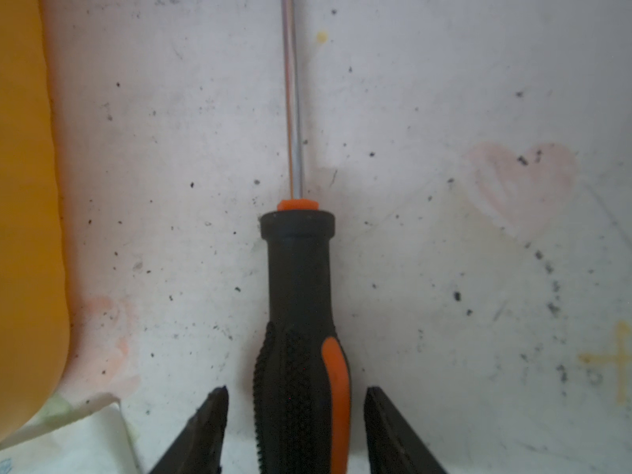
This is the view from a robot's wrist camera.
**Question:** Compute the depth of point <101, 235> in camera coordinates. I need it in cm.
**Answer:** Approximately 10.2 cm.

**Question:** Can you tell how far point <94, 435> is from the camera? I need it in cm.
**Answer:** Approximately 9.5 cm.

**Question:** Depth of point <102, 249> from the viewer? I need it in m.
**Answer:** Approximately 0.102 m.

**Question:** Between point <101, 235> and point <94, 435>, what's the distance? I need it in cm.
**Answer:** Approximately 7.4 cm.

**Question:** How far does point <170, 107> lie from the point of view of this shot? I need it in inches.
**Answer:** Approximately 4.0 in.

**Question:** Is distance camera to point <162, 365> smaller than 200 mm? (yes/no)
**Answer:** Yes.

